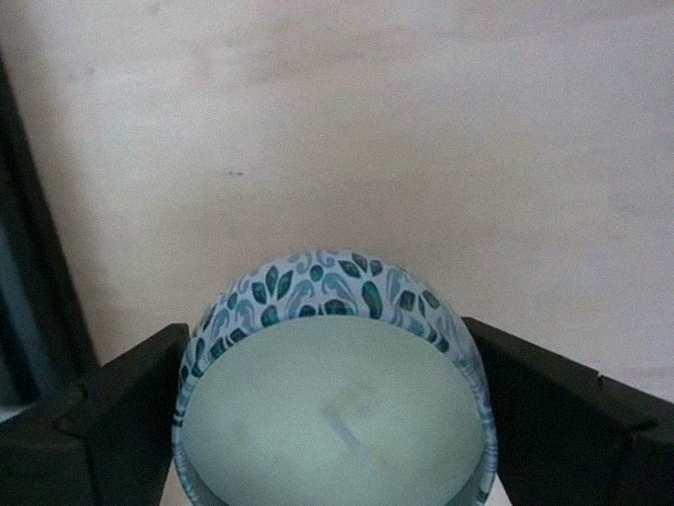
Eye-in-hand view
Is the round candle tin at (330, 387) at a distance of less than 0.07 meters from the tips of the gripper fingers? yes
